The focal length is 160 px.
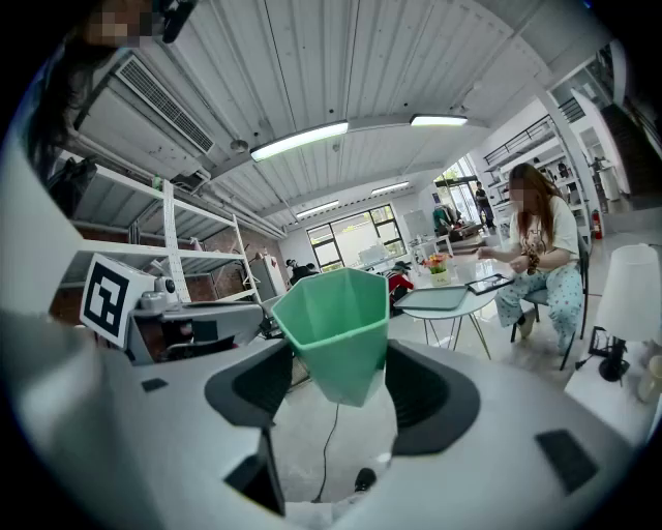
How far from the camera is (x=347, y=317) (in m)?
0.11

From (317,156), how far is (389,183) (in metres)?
2.78

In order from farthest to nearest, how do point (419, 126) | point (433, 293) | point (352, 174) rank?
point (352, 174) → point (419, 126) → point (433, 293)

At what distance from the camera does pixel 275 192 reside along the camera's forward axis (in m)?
2.98

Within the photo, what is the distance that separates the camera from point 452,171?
4663 millimetres

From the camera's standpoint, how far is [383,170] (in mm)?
3603

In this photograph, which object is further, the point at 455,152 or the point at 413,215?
the point at 413,215

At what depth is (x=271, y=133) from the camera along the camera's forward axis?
5.308 feet

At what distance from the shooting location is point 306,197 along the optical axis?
3665 millimetres

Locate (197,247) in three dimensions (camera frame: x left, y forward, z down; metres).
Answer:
(1.276, 1.175, -0.145)

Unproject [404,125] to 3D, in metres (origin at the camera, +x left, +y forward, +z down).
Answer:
(-1.082, 1.823, -2.121)

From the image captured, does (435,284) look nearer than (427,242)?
Yes

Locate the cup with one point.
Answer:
[338, 325]

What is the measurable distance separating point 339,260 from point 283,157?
3375mm

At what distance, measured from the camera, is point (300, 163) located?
2.47 m

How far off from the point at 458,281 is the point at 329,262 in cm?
433.0

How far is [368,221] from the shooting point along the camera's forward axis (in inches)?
196.21

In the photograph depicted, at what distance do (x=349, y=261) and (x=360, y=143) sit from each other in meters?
3.33
